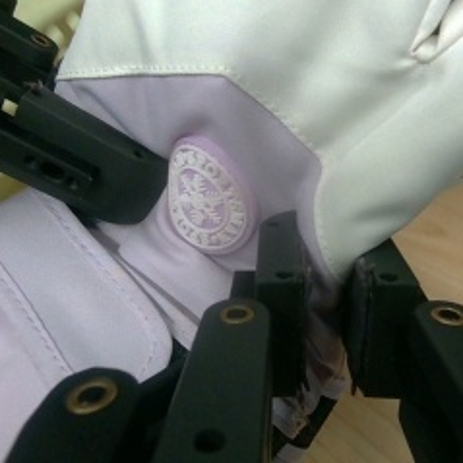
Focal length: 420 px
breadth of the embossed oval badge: 0.8 inches
